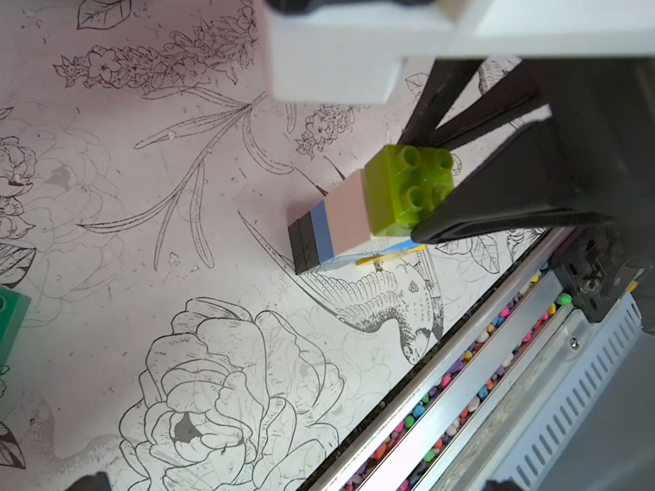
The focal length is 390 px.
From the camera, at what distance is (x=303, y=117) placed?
0.292 m

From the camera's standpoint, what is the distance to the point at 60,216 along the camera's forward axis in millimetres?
211

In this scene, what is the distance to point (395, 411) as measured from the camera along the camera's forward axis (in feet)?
0.886

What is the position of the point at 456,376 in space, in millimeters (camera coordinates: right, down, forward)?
(97, 94, 300)

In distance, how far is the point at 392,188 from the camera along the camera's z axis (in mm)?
163

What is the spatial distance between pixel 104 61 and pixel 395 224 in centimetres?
20.6

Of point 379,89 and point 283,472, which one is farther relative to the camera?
point 283,472

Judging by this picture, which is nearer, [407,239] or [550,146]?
[550,146]

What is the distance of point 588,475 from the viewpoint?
0.329 meters

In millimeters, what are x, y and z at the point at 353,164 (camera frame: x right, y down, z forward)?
(18, -55, 301)

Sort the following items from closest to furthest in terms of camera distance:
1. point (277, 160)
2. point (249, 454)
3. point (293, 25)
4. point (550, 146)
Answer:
point (293, 25) < point (550, 146) < point (249, 454) < point (277, 160)

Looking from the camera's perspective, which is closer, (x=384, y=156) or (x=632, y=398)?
(x=384, y=156)

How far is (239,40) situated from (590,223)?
250mm

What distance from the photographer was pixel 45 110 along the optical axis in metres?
0.221

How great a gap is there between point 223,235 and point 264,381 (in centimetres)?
9.1

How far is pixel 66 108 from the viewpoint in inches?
8.87

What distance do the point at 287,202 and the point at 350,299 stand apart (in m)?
0.078

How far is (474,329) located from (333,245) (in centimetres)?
16.5

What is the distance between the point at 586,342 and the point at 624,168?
1.082ft

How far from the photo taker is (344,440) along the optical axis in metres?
0.252

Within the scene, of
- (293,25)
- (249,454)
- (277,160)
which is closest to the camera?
(293,25)

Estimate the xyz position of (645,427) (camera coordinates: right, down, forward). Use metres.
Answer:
(0.293, 0.159, 0.372)

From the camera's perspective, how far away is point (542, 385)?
1.079ft
